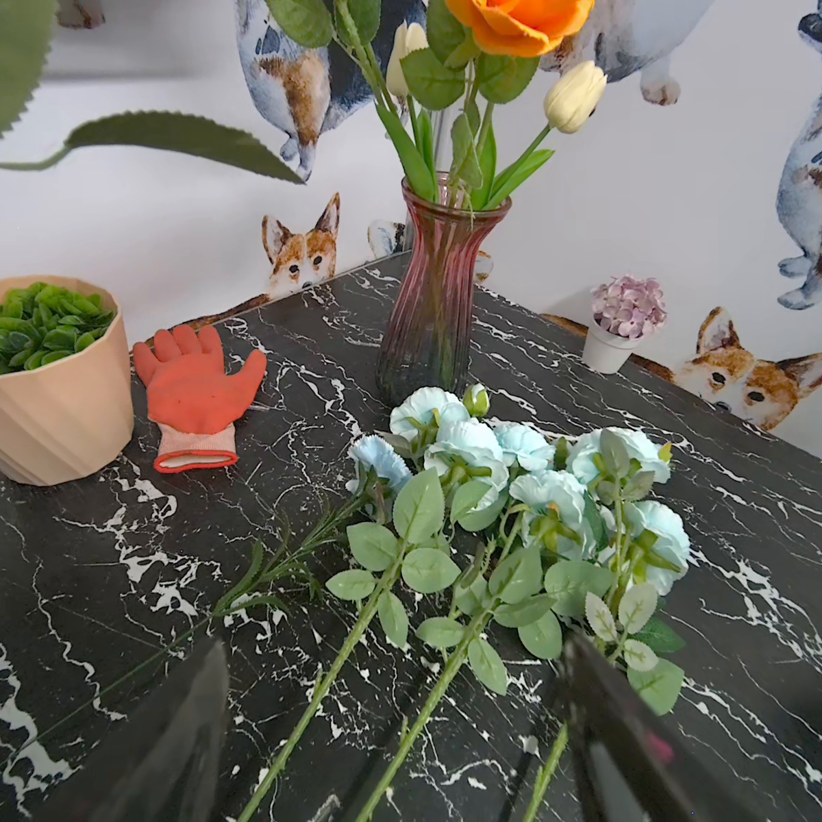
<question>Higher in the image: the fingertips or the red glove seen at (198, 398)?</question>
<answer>The red glove seen at (198, 398)</answer>
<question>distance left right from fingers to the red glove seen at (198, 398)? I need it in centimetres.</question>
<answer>Left 19.3 centimetres</answer>
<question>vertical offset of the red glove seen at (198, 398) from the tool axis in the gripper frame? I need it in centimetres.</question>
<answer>Down 11.2 centimetres</answer>
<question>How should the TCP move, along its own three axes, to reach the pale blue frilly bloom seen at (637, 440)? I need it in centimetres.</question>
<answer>Right 19.8 centimetres / down 11.0 centimetres / forward 26.2 centimetres</answer>
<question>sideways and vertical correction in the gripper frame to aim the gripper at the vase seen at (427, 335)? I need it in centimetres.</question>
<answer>Right 2.9 centimetres / down 6.0 centimetres</answer>
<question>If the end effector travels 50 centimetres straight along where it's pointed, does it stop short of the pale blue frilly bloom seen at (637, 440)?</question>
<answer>Nope</answer>
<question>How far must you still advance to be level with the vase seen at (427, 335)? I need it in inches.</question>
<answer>Roughly 14.3 inches</answer>
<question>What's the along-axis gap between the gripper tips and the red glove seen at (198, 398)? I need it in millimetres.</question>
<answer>Roughly 340 millimetres</answer>
